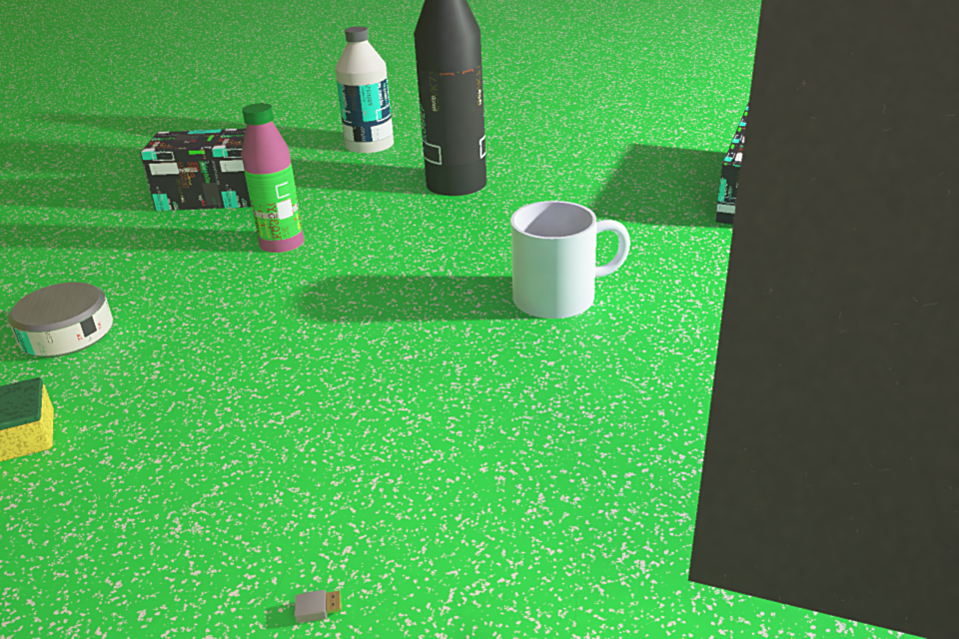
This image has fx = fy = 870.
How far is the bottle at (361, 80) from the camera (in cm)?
111.2
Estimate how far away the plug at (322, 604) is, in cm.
54.1
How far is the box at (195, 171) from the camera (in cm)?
103.7
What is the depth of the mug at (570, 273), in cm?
83.9
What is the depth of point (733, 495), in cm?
39.9
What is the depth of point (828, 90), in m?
0.293
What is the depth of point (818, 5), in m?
0.281
